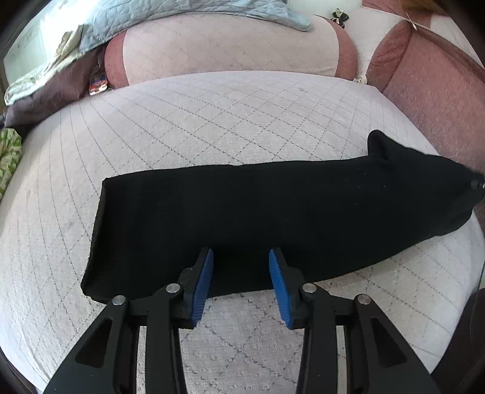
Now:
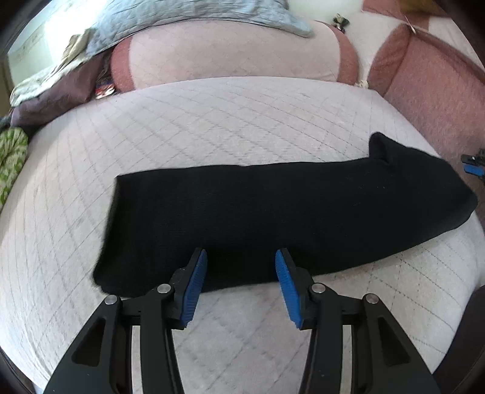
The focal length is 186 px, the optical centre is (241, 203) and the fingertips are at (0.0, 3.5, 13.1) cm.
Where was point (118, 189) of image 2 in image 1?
[105, 193]
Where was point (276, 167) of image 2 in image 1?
[273, 166]
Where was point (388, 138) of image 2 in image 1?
[387, 137]
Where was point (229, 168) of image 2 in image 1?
[221, 168]
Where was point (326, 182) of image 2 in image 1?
[323, 184]
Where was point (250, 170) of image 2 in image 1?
[246, 169]
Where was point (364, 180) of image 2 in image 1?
[363, 182]
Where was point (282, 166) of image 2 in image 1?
[279, 165]
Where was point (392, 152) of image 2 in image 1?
[391, 151]
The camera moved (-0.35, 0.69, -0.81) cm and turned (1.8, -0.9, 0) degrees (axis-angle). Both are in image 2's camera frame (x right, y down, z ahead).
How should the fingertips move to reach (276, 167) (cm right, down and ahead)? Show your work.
Same point in image 1: (273, 166)
Lens distortion: small
Without the rotation = (273, 166) rotated by (-1.8, 0.9, 0) degrees = (276, 172)
Disparity in y = 172 - 167 = 5 px, too small to triangulate
Depth by eye ≈ 16.6 cm
Right of the camera ≈ 3.3 cm
Down from the camera ≈ -3.2 cm
From the fingertips = (right, down, depth) - fingertips = (3.3, -3.2, 16.6) - (0.0, 3.5, 13.1) = (3.3, -6.7, 3.5) cm
Between the fingers? no
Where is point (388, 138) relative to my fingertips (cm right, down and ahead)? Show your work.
Same point in image 1: (387, 137)
Lens distortion: too large to triangulate
Depth by eye ≈ 17.9 cm
Right of the camera ≈ 19.6 cm
Down from the camera ≈ -8.6 cm
From the fingertips = (right, down, depth) - fingertips = (19.6, -8.6, 17.9) - (0.0, 3.5, 13.1) = (19.6, -12.1, 4.8) cm
Between the fingers? no
